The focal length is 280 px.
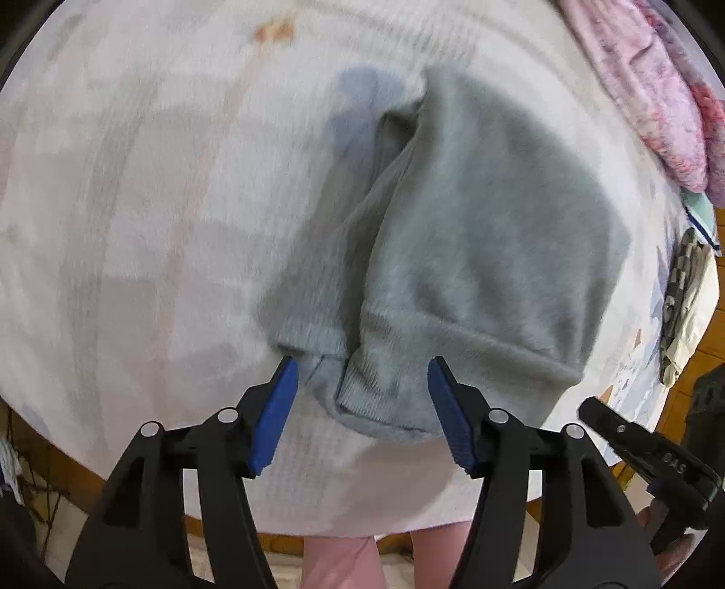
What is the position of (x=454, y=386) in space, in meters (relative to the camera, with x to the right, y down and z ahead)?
(0.029, 0.032, 0.086)

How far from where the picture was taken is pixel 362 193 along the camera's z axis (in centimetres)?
11.2

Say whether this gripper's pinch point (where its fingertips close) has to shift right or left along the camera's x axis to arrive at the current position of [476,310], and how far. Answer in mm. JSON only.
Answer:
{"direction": "right", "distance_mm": 52}

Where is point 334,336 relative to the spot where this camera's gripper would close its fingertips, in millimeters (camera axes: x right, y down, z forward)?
(-14, -15, -15)

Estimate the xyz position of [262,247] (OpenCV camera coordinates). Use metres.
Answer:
(-0.043, -0.018, 0.104)

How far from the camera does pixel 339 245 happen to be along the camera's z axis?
0.111 metres

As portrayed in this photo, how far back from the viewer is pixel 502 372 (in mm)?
135

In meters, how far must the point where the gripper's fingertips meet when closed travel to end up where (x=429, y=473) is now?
0.092

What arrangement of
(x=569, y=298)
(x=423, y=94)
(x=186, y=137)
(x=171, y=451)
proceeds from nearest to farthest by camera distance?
(x=171, y=451)
(x=186, y=137)
(x=423, y=94)
(x=569, y=298)

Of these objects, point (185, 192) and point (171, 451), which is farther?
point (185, 192)

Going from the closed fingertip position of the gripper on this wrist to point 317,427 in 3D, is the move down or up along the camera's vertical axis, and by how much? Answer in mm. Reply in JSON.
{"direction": "down", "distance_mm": 33}

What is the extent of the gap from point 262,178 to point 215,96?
50 mm

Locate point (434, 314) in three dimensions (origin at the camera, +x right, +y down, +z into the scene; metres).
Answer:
(0.029, 0.010, 0.120)

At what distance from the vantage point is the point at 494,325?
12.8cm

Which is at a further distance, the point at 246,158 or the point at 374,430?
the point at 374,430

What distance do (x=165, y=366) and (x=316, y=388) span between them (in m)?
0.074

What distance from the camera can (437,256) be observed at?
116mm

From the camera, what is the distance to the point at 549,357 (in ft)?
0.459

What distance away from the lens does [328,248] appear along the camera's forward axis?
0.362 feet

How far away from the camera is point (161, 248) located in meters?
0.092

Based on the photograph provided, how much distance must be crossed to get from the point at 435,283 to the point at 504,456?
0.256ft

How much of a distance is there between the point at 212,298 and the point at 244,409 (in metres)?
0.051

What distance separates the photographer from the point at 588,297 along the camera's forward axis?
0.143 m

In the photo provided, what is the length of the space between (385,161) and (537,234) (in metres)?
0.090

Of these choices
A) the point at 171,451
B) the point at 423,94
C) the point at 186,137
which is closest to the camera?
the point at 171,451

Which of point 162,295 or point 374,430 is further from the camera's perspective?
point 374,430
